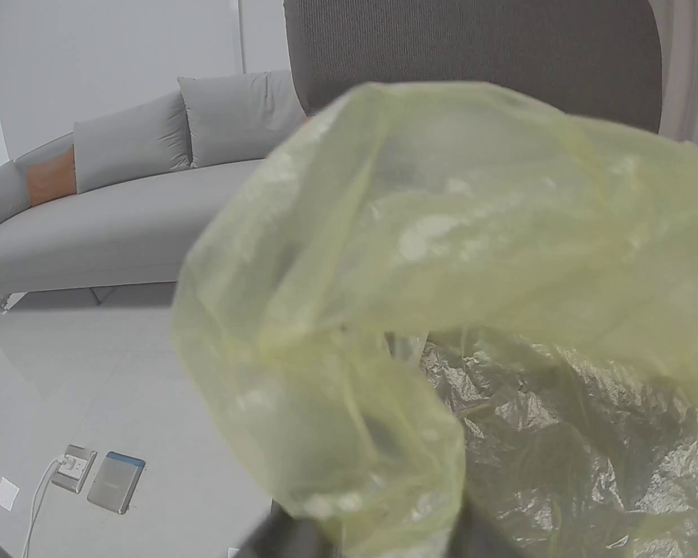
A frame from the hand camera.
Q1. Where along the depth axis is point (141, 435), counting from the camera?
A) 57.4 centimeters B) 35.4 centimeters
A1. A)

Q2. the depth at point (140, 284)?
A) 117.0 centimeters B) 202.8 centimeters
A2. A)

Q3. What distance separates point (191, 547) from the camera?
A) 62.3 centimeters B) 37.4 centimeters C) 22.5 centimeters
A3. B)

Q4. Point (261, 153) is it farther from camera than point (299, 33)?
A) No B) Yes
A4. B)

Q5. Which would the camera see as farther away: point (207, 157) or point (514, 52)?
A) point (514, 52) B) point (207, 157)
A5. B)

